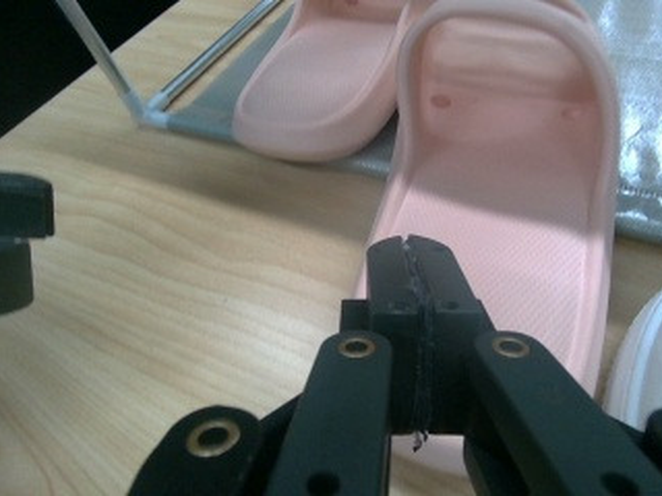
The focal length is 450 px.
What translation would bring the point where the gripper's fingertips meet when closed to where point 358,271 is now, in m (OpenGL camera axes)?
(-0.004, -0.005, -0.102)

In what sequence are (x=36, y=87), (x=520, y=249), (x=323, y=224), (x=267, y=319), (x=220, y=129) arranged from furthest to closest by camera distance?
(x=36, y=87), (x=220, y=129), (x=323, y=224), (x=267, y=319), (x=520, y=249)

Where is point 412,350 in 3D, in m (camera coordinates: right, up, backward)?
(0.012, -0.015, -0.063)

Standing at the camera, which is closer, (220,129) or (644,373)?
(644,373)

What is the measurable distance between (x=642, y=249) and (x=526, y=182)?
0.07 m

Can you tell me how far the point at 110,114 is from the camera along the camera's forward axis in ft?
1.15

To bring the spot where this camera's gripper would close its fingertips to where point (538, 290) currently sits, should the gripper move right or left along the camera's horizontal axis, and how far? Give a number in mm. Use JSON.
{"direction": "right", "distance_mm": 51}

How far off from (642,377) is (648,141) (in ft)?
0.48

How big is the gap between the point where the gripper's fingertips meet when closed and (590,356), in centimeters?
8.1

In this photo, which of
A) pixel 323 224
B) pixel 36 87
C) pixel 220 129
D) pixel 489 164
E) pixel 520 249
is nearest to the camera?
pixel 520 249

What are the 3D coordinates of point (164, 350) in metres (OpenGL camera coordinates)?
(-0.077, -0.048, -0.215)

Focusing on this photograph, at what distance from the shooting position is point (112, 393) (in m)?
0.21

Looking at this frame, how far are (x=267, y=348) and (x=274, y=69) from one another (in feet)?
0.53

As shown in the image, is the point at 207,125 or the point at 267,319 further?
the point at 207,125

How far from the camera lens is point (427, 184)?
18.8 centimetres

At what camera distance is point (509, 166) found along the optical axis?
0.18 m

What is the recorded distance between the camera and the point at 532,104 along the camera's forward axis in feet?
0.66

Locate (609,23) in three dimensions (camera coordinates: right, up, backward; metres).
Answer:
(0.182, 0.147, -0.278)

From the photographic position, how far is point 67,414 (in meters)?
0.21

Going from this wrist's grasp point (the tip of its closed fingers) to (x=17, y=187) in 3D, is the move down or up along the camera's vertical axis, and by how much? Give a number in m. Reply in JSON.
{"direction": "up", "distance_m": 0.028}

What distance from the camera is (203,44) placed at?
1.255 ft

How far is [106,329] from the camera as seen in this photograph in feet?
0.75

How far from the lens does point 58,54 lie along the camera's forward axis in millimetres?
1013

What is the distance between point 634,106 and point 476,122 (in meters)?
0.10

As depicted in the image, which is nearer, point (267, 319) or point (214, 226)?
point (267, 319)

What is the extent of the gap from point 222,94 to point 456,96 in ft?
0.60

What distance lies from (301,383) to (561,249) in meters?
0.12
